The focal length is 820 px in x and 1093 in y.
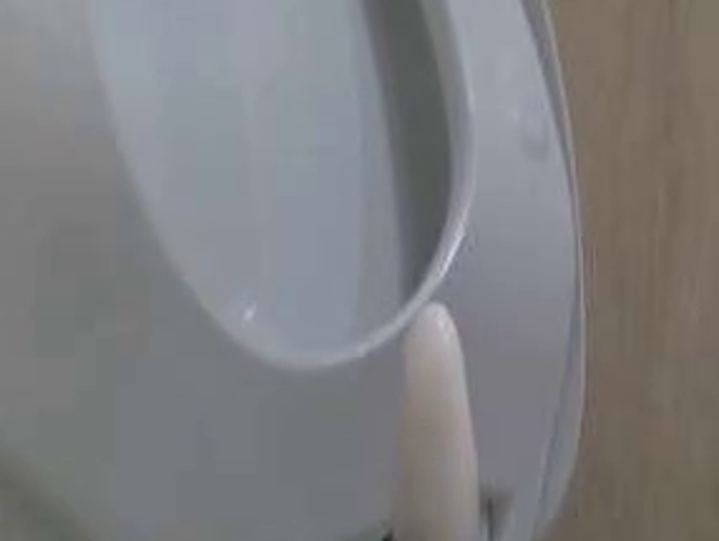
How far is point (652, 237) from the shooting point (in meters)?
0.78

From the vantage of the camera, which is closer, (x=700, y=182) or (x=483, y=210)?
(x=483, y=210)

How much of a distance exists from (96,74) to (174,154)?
92 mm

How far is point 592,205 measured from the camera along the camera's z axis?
0.83 meters

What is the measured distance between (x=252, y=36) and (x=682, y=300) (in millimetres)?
479

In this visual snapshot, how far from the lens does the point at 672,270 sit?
75.2 centimetres

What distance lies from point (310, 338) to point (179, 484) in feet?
0.30

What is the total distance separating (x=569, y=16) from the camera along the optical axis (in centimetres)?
89.7

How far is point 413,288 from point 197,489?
0.14m

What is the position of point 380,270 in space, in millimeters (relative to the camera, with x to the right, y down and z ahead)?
(12, 1, 437)

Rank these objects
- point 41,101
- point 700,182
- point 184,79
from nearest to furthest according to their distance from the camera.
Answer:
point 41,101 → point 184,79 → point 700,182

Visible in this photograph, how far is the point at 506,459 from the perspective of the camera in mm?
445

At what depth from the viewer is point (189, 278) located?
32.2 cm

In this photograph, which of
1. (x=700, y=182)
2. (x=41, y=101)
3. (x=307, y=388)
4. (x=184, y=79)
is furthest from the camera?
(x=700, y=182)

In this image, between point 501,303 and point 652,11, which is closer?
point 501,303

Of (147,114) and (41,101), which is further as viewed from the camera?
(147,114)

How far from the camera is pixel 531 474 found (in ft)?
1.49

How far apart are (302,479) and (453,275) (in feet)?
0.36

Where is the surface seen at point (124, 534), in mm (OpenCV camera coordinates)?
(-92, 78, 323)

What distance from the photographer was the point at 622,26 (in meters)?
0.84

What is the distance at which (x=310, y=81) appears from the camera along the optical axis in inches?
17.86

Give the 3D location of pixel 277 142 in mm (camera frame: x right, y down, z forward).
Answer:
(-42, -49, 432)

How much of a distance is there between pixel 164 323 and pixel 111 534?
6.6 centimetres
